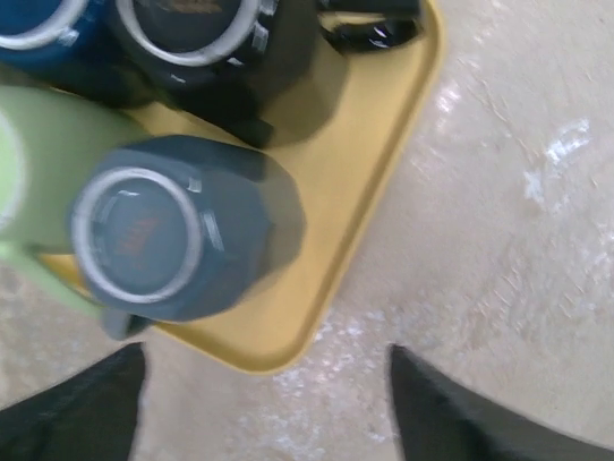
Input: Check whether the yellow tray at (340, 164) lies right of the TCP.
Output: Yep
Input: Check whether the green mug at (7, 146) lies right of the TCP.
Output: Nope
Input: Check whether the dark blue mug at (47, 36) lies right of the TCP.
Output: Nope
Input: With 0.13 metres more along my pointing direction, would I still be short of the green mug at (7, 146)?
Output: Nope
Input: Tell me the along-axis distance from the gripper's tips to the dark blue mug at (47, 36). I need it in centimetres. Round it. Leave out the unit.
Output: 12
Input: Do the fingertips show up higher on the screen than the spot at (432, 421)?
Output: Yep
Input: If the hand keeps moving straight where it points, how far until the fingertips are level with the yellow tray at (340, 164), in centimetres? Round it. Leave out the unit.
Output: 14
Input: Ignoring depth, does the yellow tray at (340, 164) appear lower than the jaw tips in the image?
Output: Nope
